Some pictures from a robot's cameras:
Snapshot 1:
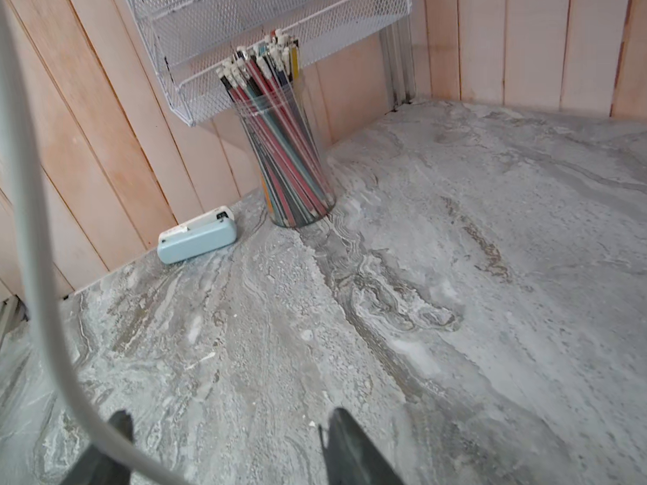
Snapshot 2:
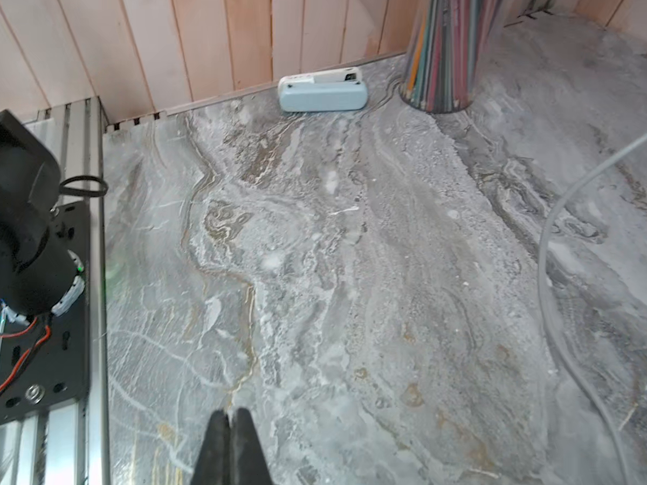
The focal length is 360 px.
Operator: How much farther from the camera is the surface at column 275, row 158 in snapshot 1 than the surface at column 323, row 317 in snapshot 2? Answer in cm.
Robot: 9.1 cm
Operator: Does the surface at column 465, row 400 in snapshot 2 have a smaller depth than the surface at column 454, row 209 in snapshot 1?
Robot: Yes
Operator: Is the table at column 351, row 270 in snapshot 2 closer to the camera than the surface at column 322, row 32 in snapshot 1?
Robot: Yes
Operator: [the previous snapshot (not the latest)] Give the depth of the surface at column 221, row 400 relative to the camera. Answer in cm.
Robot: 27.7 cm
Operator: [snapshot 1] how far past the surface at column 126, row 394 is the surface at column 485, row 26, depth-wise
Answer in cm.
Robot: 24.6 cm
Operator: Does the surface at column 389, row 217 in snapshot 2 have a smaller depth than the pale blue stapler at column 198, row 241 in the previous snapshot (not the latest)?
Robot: Yes
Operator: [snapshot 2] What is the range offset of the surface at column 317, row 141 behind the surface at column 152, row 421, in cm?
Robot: 19.1 cm
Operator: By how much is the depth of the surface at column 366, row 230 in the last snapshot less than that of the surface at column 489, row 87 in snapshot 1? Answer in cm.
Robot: 22.4 cm
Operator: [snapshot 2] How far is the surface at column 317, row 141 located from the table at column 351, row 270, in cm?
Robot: 16.9 cm
